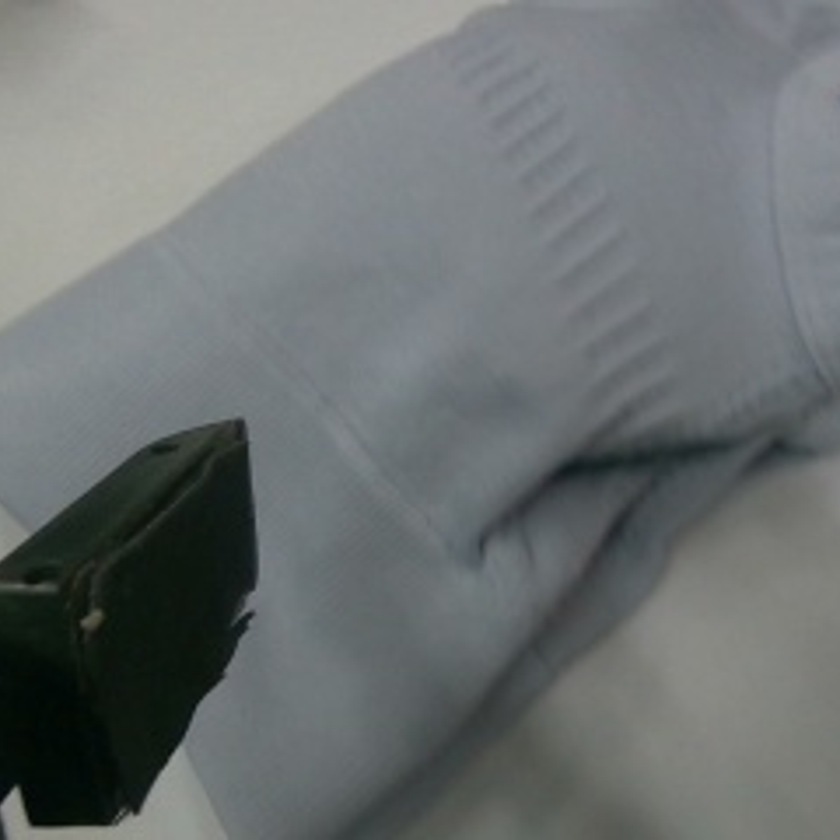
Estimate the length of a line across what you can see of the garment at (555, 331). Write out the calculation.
True span ≈ 11.3 cm
Edges: (376, 74), (686, 519)
Span in pixels = √((686 − 376)² + (519 − 74)²) = 542 px
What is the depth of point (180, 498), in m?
0.08
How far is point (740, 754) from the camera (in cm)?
13.4
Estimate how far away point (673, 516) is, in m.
0.15
